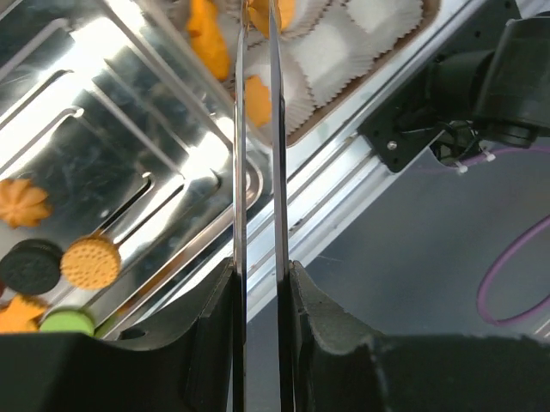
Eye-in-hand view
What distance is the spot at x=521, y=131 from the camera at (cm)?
23.4 centimeters or so.
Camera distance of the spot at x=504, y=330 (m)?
It's 0.527 meters away.
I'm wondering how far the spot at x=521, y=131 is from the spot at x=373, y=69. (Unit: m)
Approximately 0.121 meters.
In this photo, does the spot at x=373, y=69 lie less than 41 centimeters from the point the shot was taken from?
Yes
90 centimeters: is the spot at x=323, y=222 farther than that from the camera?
No
